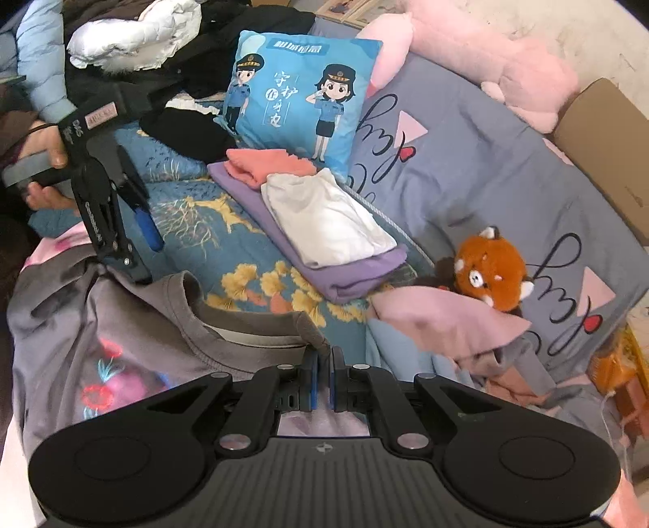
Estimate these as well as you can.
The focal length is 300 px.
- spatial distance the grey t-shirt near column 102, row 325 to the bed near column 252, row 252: 25.5 centimetres.
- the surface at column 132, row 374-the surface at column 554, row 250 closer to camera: The surface at column 132, row 374.
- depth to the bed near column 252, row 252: 45.7 centimetres.
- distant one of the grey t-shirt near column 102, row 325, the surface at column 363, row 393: The grey t-shirt near column 102, row 325.
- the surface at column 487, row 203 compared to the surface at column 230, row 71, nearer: The surface at column 487, row 203.
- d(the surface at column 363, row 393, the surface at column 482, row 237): 47.6 centimetres.
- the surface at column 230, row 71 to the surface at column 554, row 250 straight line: 99.8 centimetres.
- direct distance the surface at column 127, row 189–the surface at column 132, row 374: 18.8 centimetres.
